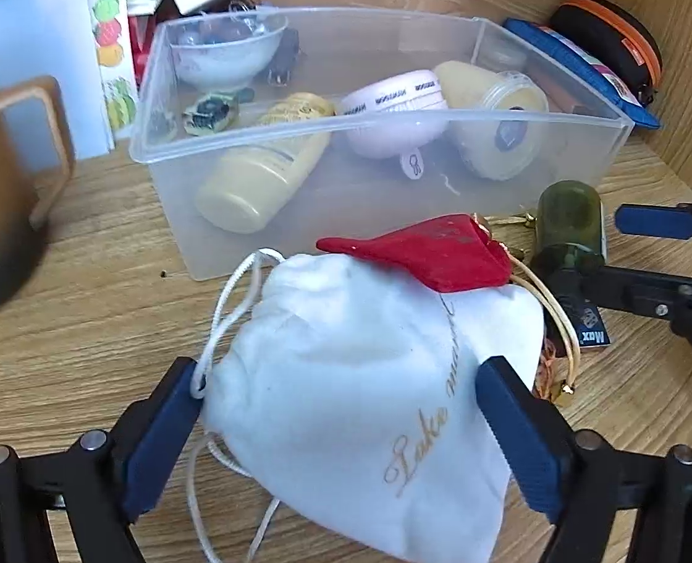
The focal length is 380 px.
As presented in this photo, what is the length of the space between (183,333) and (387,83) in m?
0.148

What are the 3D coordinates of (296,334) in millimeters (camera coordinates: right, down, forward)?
(-14, 15, 108)

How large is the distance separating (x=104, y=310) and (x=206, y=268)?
2.06 inches

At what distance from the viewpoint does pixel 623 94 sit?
0.274m

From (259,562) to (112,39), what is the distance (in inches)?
10.66

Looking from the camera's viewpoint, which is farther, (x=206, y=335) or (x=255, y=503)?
(x=206, y=335)

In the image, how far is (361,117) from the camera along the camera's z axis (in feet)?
0.385

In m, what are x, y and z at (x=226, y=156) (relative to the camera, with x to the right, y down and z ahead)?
(-0.037, -0.039, 0.110)

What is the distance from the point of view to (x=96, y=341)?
13.5 cm

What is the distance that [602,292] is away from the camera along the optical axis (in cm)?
13.8

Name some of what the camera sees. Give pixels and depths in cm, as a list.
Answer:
- red pouch (435, 255): 11.9 cm
- white drawstring bag (361, 404): 9.7 cm

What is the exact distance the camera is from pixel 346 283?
0.418 feet

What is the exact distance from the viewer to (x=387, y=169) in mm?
141

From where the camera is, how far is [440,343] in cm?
11.1

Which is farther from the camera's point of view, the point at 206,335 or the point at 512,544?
the point at 206,335

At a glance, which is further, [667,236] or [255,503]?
[667,236]

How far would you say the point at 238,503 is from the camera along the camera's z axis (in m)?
0.110

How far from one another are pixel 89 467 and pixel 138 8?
0.242 meters
